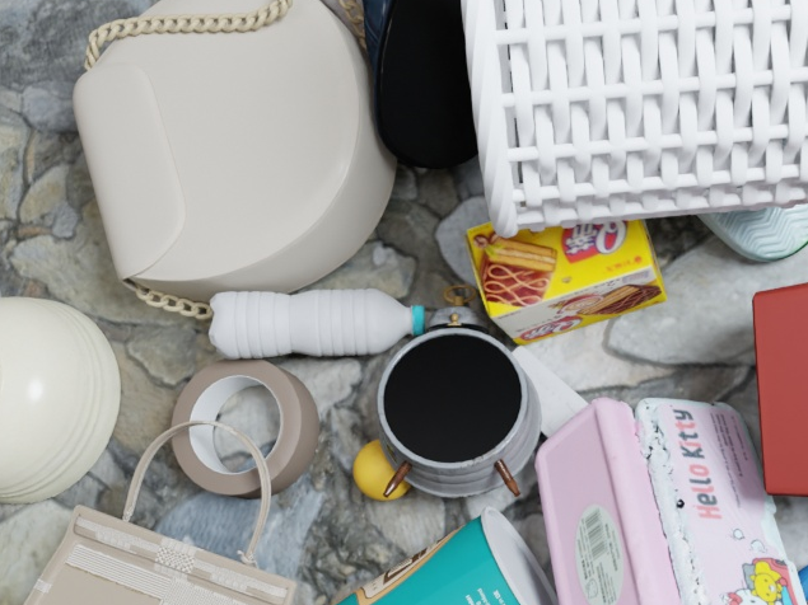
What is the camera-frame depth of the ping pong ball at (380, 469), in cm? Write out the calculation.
Edges: (365, 444), (400, 497)
True size across the view ≈ 4.2 cm
Size in pixels = √((400 − 365)² + (497 − 444)²) = 64 px
Focal length ≈ 1170 px
Distance from the camera = focal length × true size / size in pixels = 1170 × 4.2 / 64 = 76.8 cm
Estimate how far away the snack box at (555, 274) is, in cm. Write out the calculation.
Edges: (476, 283), (663, 283)
True size across the view ≈ 11.7 cm
Size in pixels = 663 − 476 = 187 px
Distance from the camera = focal length × true size / size in pixels = 1170 × 11.7 / 187 = 73.2 cm
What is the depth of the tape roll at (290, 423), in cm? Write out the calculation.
Edges: (172, 426), (319, 426)
True size across the view ≈ 9.9 cm
Size in pixels = 319 − 172 = 147 px
Distance from the camera = focal length × true size / size in pixels = 1170 × 9.9 / 147 = 78.8 cm
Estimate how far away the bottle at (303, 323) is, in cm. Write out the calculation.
Edges: (209, 326), (424, 323)
True size across the view ≈ 14.1 cm
Size in pixels = √((424 − 209)² + (326 − 323)²) = 215 px
Distance from the camera = focal length × true size / size in pixels = 1170 × 14.1 / 215 = 76.7 cm
